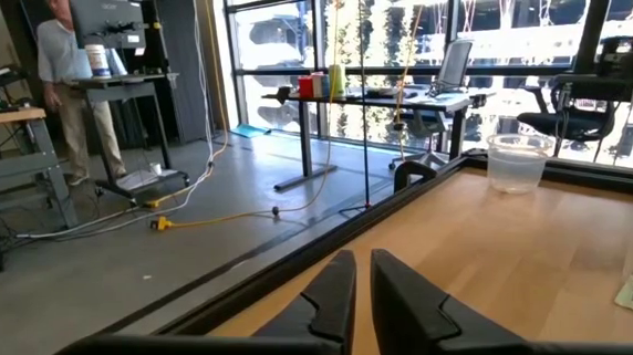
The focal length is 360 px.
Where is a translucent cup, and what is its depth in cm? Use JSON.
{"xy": [517, 150], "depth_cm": 59.9}
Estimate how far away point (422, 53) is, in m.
3.076
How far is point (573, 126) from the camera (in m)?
2.266
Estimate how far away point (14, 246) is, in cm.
227.9
